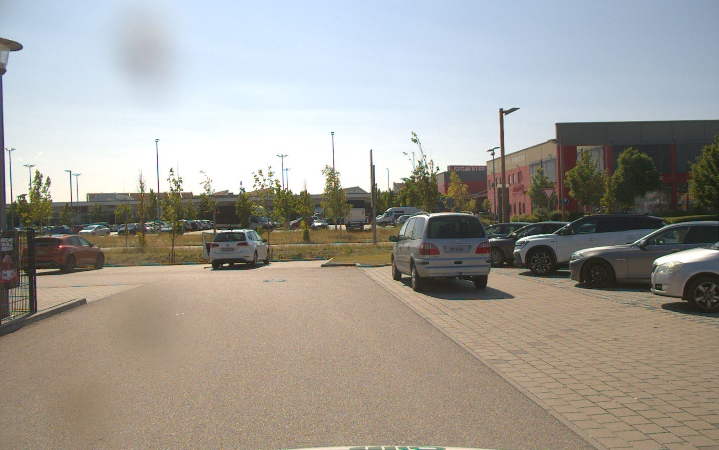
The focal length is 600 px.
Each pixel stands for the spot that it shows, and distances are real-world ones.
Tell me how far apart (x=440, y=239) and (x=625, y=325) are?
17.0 feet

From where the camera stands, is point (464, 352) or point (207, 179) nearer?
point (464, 352)

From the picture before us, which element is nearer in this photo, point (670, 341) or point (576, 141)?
point (670, 341)

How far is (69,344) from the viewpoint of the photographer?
7694mm

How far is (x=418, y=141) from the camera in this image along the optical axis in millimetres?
32687

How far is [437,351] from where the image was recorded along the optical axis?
719 centimetres

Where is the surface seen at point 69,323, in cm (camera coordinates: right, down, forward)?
(-454, 149, 927)

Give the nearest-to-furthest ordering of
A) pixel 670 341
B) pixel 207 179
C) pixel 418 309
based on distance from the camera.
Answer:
pixel 670 341 → pixel 418 309 → pixel 207 179

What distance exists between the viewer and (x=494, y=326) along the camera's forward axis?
30.1 ft

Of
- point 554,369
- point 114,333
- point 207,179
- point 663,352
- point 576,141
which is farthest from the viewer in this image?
point 576,141

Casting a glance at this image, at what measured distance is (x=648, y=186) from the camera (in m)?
62.9

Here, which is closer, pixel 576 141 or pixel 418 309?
pixel 418 309

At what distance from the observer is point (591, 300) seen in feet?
38.2

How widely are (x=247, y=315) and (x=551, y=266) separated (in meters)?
10.00

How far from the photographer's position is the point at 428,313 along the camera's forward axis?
10.6 metres

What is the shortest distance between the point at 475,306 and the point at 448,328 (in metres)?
2.32

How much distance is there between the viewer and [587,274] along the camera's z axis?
45.7ft

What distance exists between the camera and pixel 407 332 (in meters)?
8.65

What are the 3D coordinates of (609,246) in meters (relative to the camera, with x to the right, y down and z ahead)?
(5.59, 0.55, 13.85)

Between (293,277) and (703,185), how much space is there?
2813 centimetres

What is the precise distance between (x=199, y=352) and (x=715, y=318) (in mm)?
7544

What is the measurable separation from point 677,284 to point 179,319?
8250 millimetres

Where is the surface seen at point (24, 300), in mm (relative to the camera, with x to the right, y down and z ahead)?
(-5252, 1165, 9313)
